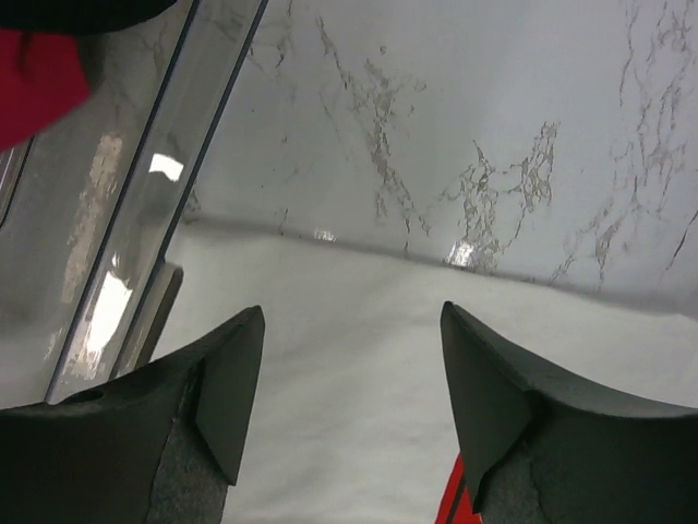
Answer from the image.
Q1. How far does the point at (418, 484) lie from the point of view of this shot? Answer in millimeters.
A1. About 298 mm.

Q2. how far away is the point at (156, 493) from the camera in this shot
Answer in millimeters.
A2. Maybe 71 mm.

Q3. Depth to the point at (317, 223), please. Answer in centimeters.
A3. Roughly 21.6 cm from the viewpoint.

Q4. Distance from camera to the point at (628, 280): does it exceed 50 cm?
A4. nope

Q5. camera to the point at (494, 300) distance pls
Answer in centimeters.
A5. Its depth is about 26.8 cm.

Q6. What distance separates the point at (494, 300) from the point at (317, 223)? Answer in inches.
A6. About 5.0 in.

